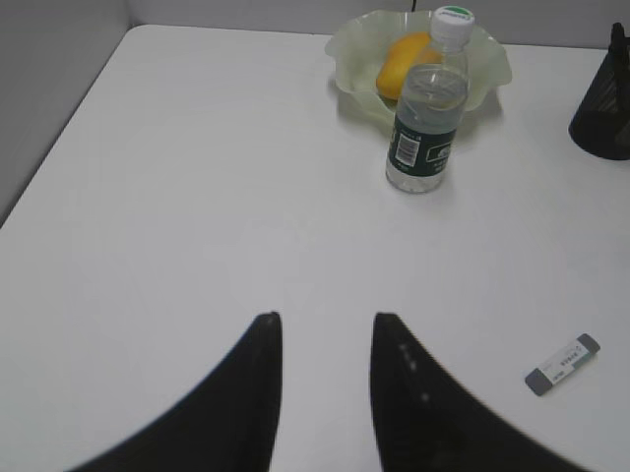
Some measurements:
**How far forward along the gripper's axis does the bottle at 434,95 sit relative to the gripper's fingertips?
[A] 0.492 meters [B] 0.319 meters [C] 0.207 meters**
[B]

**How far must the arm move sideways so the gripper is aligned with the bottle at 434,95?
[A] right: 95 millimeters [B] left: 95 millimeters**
[A]

